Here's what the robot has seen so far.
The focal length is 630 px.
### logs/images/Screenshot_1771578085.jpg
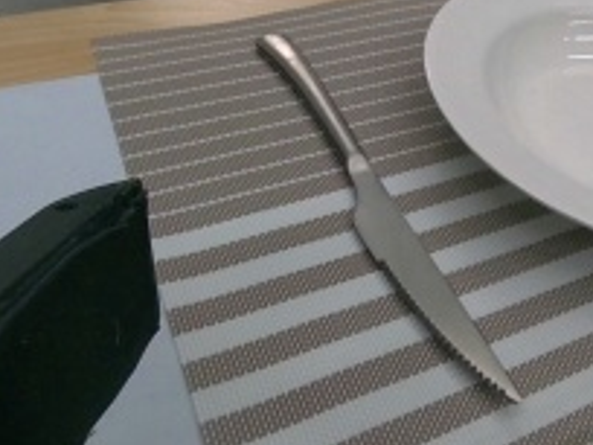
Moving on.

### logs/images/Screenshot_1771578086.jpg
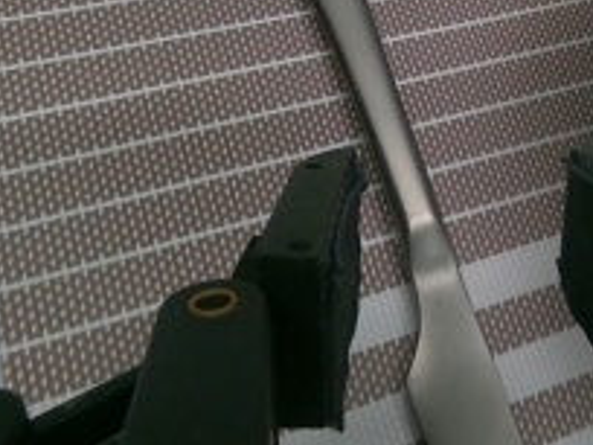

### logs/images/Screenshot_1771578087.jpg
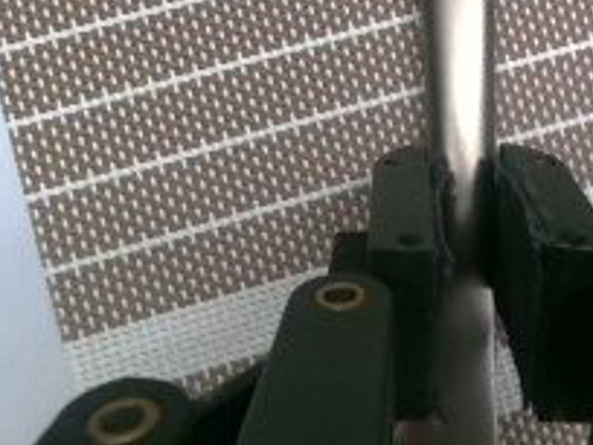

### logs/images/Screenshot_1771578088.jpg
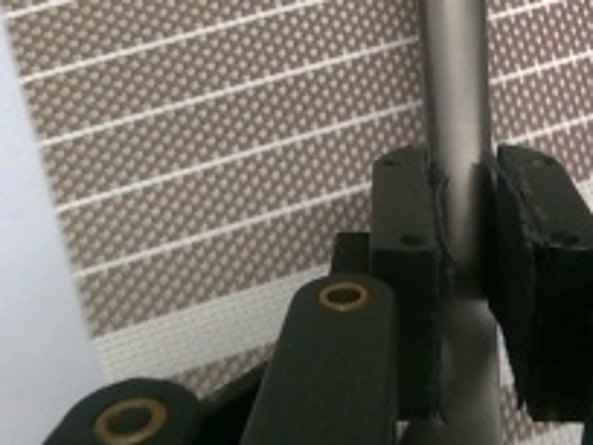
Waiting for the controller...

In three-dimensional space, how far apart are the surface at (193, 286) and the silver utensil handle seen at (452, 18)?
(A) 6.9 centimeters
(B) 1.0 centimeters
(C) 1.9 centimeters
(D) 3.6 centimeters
A
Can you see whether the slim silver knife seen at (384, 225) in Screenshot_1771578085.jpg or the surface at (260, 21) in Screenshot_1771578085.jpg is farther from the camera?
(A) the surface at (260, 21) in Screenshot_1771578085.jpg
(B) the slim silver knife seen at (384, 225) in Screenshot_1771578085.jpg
A
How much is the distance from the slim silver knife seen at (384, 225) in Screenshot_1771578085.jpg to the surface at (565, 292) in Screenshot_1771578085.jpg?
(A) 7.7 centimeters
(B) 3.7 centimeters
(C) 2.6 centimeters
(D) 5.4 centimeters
A
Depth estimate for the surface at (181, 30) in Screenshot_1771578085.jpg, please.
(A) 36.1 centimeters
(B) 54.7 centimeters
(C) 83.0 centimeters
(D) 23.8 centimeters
A
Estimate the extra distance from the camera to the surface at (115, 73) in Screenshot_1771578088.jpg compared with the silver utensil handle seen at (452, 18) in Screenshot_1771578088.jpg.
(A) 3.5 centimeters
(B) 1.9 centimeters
A
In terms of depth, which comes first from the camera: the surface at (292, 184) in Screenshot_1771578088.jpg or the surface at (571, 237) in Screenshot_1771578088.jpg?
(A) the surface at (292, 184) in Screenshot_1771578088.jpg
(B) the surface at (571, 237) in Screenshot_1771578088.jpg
B
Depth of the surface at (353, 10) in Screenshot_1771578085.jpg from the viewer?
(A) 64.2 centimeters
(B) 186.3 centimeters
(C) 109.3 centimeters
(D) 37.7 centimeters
D
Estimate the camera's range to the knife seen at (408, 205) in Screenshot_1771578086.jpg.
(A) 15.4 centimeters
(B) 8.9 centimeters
A
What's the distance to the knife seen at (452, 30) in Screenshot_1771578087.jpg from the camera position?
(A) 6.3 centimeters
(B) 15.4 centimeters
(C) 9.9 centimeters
C
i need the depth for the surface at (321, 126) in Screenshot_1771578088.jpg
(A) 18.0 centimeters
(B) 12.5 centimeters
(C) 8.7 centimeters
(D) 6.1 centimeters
B
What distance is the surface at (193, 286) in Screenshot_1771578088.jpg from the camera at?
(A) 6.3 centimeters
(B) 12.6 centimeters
B
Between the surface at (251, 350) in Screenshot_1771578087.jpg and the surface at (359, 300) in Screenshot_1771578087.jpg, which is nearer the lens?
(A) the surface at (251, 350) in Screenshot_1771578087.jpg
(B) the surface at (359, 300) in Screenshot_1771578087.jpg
B
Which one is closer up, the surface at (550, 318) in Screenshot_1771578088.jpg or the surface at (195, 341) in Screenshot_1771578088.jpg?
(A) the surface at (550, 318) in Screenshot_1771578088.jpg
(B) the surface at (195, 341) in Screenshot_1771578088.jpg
A
